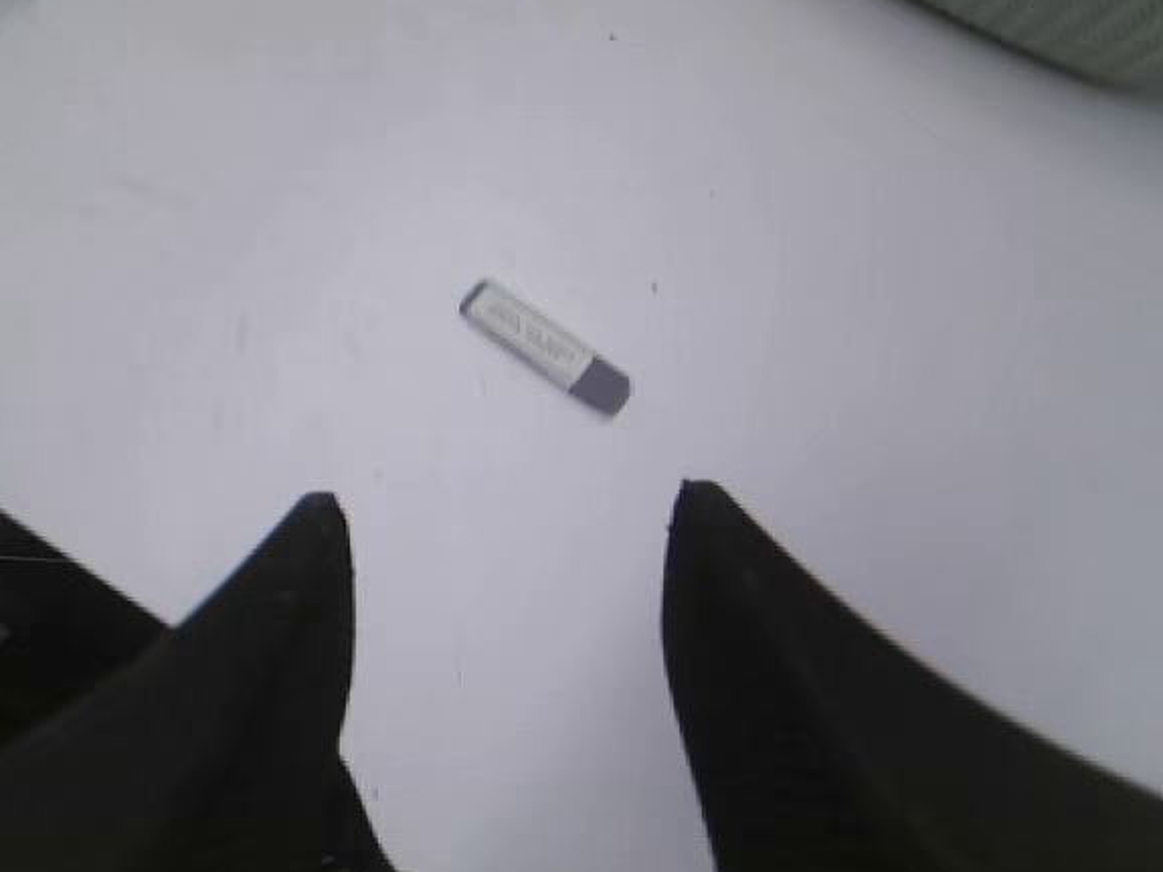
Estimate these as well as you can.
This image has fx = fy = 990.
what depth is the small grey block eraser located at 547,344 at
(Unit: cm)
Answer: 33.2
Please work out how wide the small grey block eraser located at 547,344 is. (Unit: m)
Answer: 0.017
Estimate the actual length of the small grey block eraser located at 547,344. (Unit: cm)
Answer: 6.6
